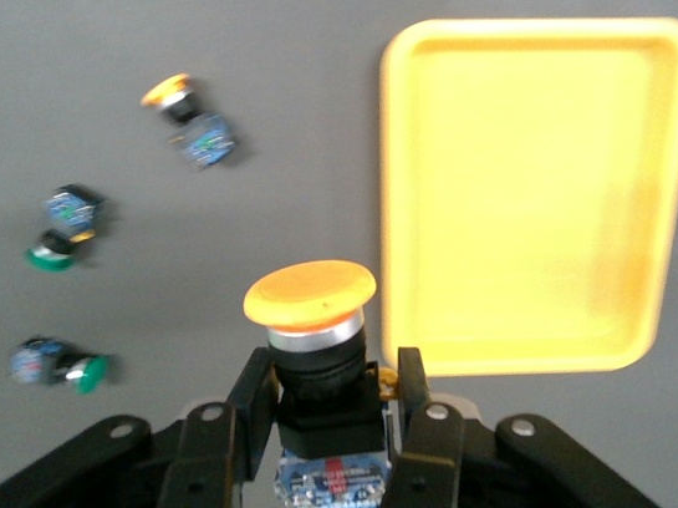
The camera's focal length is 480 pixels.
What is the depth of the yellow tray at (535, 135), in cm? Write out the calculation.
True size ≈ 33.5 cm
Edges: (541, 20), (541, 371)
Apparent size = 371 − 20 = 351 px
Distance = focal length × true size ÷ apparent size = 480 × 33.5 ÷ 351 = 45.8 cm
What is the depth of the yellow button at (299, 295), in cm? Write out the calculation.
True size ≈ 3.8 cm
Edges: (245, 295), (372, 295)
Apparent size = 372 − 245 = 127 px
Distance = focal length × true size ÷ apparent size = 480 × 3.8 ÷ 127 = 14.4 cm
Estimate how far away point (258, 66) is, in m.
0.430
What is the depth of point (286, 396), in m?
0.147
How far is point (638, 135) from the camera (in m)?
0.447
